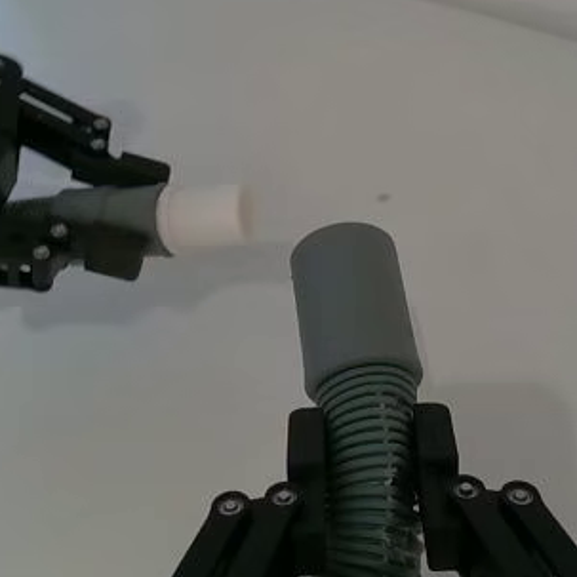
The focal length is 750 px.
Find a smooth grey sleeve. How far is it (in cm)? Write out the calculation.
Location: (357, 305)
Endpoints: (298, 315), (405, 301)
Apparent size = sqrt((405 - 298)^2 + (315 - 301)^2) = 108 px
True size ≈ 2.6 cm
Distance = focal length * true size / apparent size = 750 * 2.6 / 108 = 18.1 cm
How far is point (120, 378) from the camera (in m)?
0.299
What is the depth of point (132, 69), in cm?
45.8
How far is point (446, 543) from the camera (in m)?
0.146
